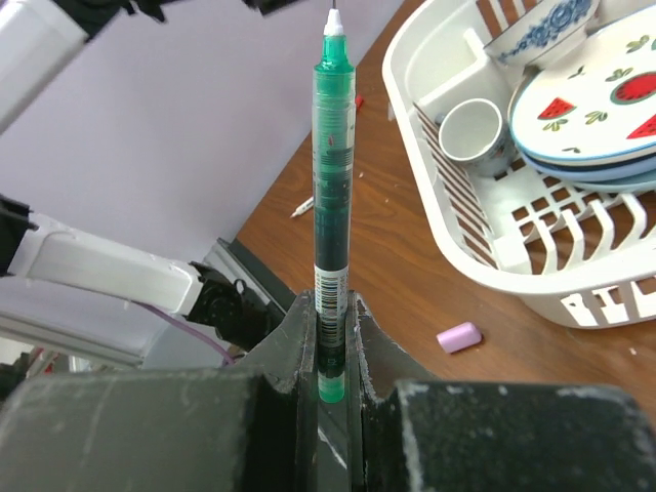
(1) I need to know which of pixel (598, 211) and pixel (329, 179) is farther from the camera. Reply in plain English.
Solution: Pixel (598, 211) is more distant.
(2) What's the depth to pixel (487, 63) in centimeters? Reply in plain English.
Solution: Roughly 44.3 cm.
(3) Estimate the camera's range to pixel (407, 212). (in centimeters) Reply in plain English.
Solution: Its depth is about 55.9 cm.
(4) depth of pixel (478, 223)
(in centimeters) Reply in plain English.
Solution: Estimated at 39.2 cm.
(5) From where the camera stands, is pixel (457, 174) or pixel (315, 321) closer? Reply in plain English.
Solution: pixel (315, 321)
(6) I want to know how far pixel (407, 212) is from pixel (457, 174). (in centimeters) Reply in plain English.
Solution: Just about 12.5 cm.
